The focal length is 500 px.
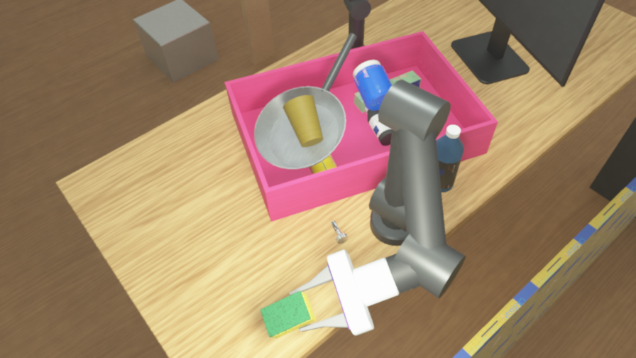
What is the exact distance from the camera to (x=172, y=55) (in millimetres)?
2698

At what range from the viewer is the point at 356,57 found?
144.2 cm

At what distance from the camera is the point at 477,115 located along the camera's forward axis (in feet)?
4.25

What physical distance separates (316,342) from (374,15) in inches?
45.36

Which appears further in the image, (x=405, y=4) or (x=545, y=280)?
(x=405, y=4)

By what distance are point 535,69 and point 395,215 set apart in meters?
0.78

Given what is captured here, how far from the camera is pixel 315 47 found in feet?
5.35

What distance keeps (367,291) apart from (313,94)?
1.971ft

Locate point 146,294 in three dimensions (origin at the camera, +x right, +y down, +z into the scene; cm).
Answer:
(-38.2, 25.7, 111.1)

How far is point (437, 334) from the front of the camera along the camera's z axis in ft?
6.20

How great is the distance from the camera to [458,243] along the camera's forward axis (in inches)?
83.76

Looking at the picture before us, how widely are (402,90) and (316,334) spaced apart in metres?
0.53

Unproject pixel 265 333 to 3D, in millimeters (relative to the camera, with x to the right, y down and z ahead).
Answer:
(-110, 324, 1047)

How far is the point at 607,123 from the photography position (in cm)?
252.0

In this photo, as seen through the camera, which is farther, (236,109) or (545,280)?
(236,109)

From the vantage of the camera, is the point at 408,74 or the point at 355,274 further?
the point at 408,74

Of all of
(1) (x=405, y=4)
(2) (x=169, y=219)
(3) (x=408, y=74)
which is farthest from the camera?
(1) (x=405, y=4)

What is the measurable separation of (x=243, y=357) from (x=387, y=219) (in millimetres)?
425

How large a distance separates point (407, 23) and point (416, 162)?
96.6 cm

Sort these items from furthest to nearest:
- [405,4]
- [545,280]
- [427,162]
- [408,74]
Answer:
[405,4]
[408,74]
[545,280]
[427,162]

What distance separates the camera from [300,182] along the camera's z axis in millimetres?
1141

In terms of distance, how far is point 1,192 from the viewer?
7.810 ft

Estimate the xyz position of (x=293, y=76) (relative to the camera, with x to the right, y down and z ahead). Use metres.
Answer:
(-0.069, -0.290, 1.412)
